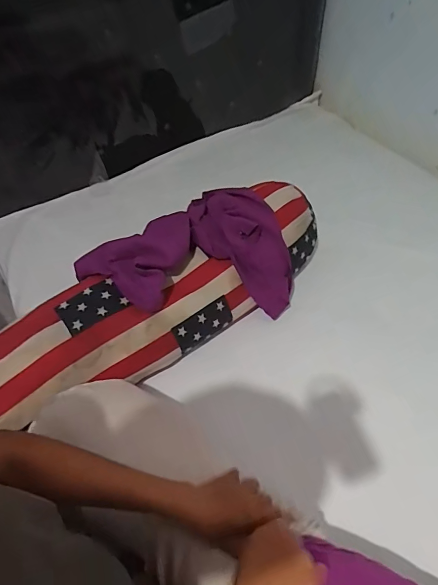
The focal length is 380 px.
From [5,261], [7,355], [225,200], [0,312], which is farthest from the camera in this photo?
[0,312]

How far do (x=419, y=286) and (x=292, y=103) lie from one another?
83.6 centimetres

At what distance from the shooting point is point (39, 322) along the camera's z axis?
68.7 centimetres

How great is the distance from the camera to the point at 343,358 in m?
0.79

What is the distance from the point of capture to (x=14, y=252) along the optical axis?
117.8cm

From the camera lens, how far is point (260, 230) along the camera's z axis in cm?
81.1

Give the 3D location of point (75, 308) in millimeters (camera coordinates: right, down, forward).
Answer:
(-264, 29, 706)

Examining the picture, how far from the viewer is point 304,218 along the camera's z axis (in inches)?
34.14

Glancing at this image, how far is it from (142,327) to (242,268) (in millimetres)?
241

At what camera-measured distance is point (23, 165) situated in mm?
1033

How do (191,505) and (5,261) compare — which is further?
(5,261)

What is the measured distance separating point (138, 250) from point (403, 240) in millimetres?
726

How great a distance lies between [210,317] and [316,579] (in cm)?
46.4

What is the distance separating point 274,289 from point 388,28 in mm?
848

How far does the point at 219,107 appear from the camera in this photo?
117.2 centimetres

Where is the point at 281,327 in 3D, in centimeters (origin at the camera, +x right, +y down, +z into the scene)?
(13.7, 7.7, 84.0)

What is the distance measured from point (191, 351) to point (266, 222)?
0.32 meters

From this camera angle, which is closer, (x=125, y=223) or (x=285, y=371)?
(x=285, y=371)

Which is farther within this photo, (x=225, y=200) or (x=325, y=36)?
(x=325, y=36)

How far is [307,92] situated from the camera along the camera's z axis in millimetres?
1375

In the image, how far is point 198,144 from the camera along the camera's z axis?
1260 millimetres

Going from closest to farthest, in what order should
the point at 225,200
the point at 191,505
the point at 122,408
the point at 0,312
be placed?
the point at 191,505
the point at 122,408
the point at 225,200
the point at 0,312

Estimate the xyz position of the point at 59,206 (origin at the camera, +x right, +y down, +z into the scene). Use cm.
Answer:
(-46.9, -25.3, 112.7)
